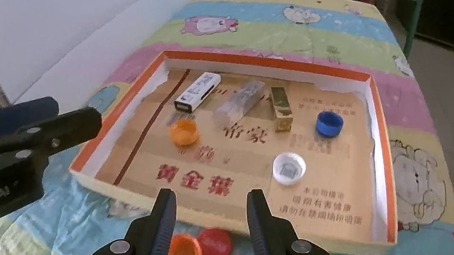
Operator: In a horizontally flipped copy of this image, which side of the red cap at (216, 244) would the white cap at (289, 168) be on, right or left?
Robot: left
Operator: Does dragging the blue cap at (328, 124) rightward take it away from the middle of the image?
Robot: yes
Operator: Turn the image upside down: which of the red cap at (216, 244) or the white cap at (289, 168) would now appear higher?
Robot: the red cap
